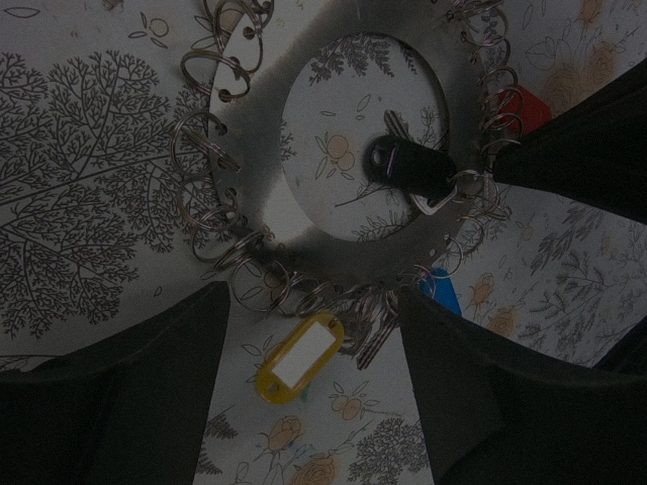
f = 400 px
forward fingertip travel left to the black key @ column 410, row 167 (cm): 5.8
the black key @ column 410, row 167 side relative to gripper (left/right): right
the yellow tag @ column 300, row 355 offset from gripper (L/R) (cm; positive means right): -0.5
